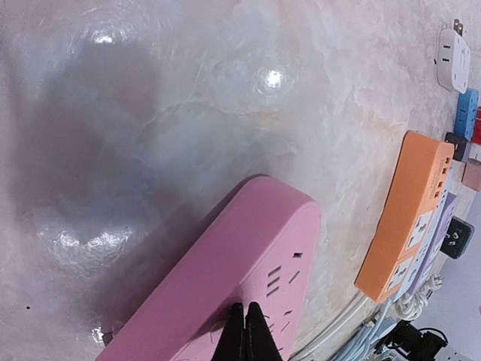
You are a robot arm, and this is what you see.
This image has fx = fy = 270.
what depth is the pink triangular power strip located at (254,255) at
In camera coordinates, the pink triangular power strip located at (254,255) has a depth of 94 millimetres.
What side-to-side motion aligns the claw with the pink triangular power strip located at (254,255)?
Relative to the jaws, the side-to-side position of the pink triangular power strip located at (254,255) is 4 millimetres to the right.
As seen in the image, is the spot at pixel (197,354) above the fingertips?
No.
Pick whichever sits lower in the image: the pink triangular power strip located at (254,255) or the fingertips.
The fingertips are lower in the image.
